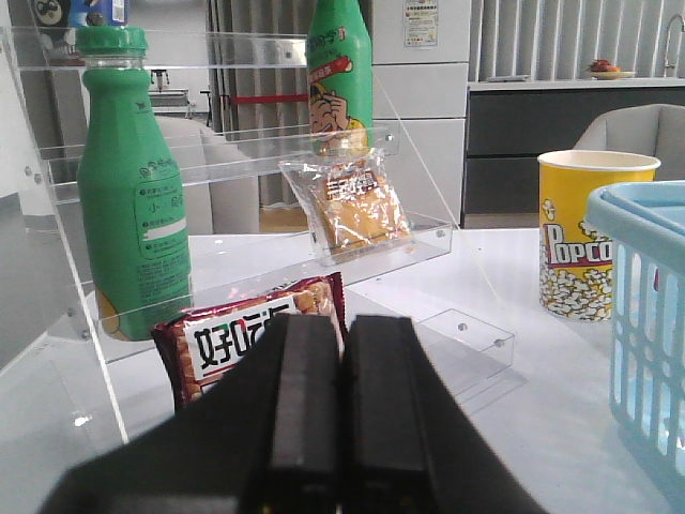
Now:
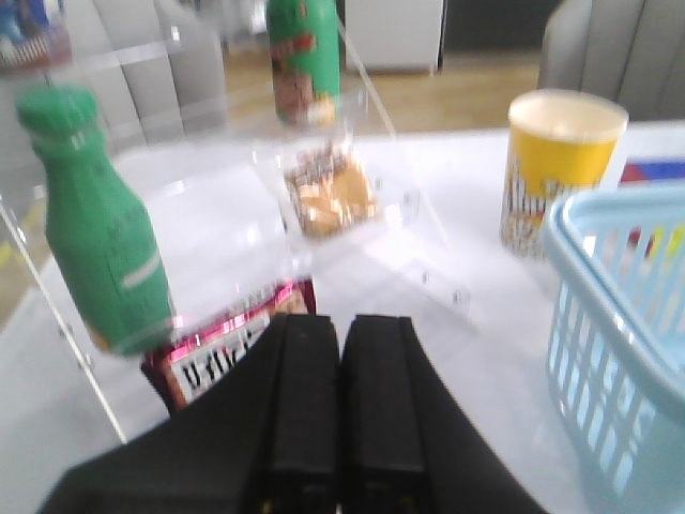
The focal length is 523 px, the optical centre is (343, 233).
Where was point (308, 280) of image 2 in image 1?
[337, 275]
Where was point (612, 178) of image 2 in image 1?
hidden
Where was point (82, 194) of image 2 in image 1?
[120, 129]
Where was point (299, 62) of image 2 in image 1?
[335, 89]
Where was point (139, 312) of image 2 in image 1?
[156, 275]
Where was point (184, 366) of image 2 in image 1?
[198, 334]
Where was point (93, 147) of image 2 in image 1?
[138, 83]
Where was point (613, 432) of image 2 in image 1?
out of view
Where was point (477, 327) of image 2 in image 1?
[524, 373]
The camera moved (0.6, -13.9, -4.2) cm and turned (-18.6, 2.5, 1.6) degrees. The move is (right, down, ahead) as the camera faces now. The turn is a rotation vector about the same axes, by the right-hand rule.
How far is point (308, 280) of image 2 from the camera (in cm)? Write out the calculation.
In image 1: (337, 275)
Lens distortion: small
With the camera's turn undone = (337, 275) rotated by (18.6, -2.5, -1.6) degrees = (312, 103)
Parallax in y = 103 − 280 = -177 px
Pixels from centre = 103 − 233 = -130 px
Depth = (focal length × move down − pixels from centre × move ahead) ÷ parallax = (523 × (-13.9) − (-130) × (-4.2)) ÷ (-177) = (-7269.7 − 546) ÷ (-177) = -7815.7 ÷ (-177) = 44.2 cm
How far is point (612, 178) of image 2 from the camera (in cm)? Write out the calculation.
In image 1: hidden, so can't triangulate
Depth ≈ 78.5 cm
